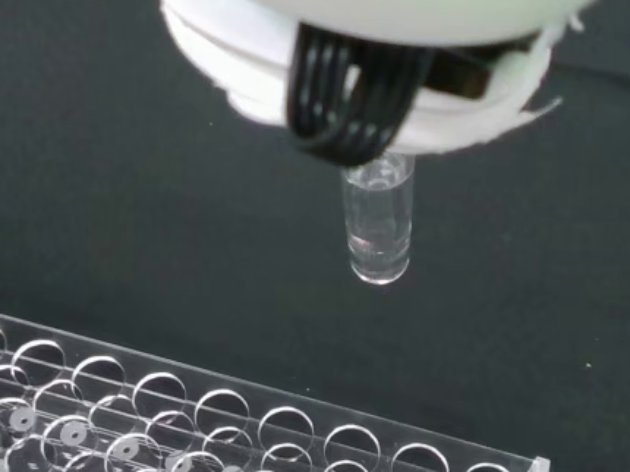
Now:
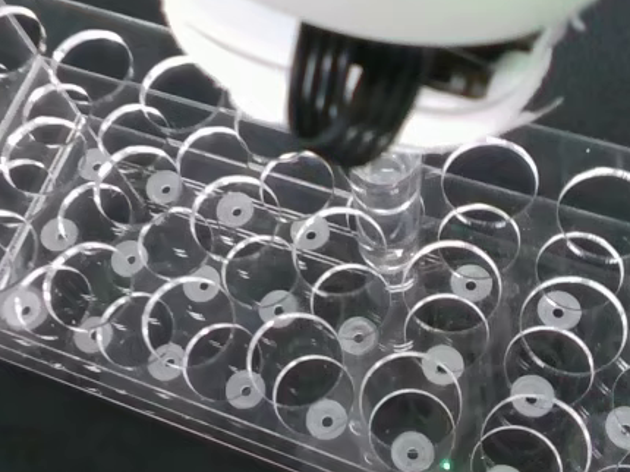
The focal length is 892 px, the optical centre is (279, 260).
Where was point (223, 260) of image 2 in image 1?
[64, 470]
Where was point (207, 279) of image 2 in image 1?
out of view
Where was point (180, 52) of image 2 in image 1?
[37, 337]
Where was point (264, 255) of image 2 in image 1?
[93, 465]
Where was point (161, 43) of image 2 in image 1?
[26, 332]
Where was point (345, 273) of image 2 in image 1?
out of view
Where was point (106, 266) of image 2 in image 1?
out of view
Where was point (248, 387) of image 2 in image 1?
out of view
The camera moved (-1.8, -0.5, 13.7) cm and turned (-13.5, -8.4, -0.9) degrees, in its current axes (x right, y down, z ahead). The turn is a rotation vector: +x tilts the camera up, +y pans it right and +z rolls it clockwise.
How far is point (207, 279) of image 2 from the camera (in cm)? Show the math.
Same point in image 1: out of view, so can't triangulate
Depth by eye ≈ 25.8 cm
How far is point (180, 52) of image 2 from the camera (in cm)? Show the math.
Same point in image 1: (37, 337)
Lens distortion: small
Corrected for the turn = (37, 337) rotated by (13.5, 8.4, 0.9) degrees = (173, 123)
Shift in y = 123 - 52 = 71 px
Pixels from centre = 123 - 260 = -137 px
Depth = (focal length × move down - pixels from centre × move ahead) / shift = (892 × (-0.5) - (-137) × 13.7) / 71 = (-446 - (-1876.9)) / 71 = 1430.9 / 71 = 20.2 cm
